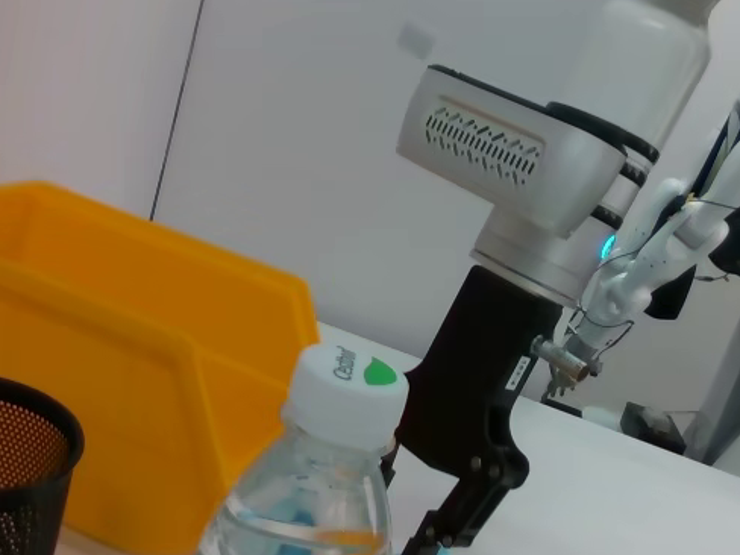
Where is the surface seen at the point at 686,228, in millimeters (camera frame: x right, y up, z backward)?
(626, 98, -1855)

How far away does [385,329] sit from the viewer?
0.870m

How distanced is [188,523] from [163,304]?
0.535ft

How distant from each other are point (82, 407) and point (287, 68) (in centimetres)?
48.5

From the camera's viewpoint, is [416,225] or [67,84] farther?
[416,225]

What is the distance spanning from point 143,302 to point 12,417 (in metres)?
0.205

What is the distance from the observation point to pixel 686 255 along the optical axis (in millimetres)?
1876

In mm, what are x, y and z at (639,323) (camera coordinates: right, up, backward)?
(739, -127, -2571)

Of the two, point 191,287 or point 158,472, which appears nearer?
point 158,472

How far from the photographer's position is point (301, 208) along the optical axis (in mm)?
861

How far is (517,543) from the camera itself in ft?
1.849

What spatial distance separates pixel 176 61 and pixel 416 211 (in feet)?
0.841

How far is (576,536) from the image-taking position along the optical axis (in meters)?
0.597

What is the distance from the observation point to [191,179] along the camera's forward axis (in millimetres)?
880

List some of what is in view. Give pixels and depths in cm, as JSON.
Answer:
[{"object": "plain pale wall", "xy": [102, 40], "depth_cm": 69.5}]

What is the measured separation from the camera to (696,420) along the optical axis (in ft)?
7.293

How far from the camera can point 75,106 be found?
0.689 m
